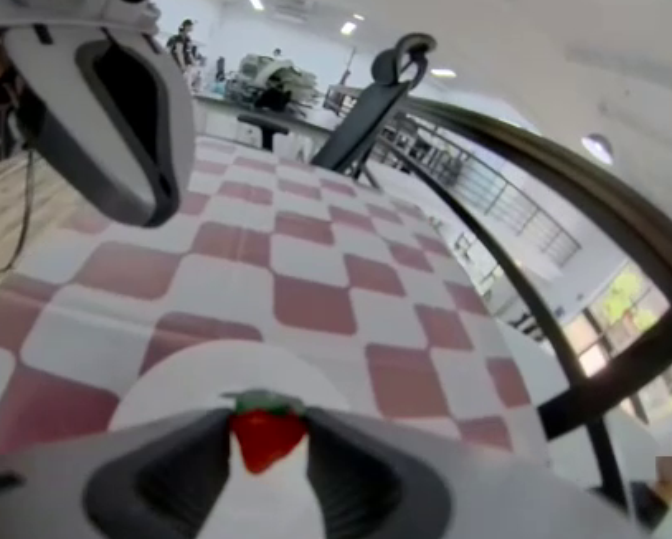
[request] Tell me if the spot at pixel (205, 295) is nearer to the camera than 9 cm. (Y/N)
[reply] N.
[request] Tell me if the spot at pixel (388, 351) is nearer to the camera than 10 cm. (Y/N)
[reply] N.
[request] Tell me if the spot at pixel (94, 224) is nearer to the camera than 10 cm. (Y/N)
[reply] N.
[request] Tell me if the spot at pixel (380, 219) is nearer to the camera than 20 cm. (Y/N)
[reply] N.
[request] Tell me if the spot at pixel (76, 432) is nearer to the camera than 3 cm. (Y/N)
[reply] N.
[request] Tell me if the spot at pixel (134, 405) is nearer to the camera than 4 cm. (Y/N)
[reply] N.
